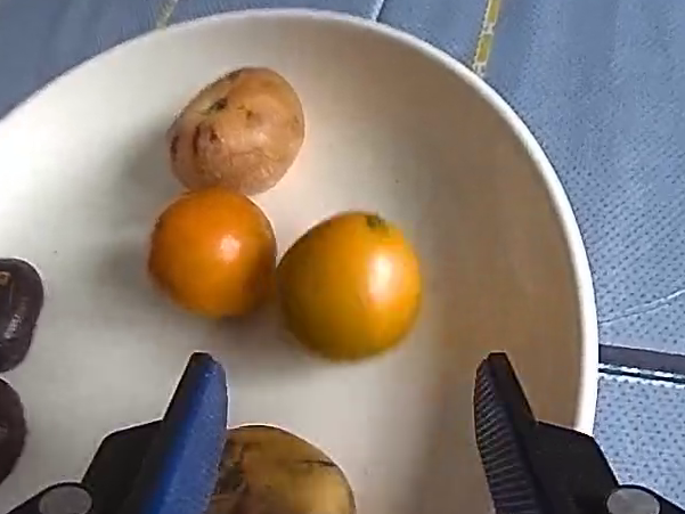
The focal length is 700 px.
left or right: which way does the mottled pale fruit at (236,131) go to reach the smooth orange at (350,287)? right
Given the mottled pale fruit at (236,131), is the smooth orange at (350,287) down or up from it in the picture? down
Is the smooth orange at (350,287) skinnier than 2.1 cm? No.
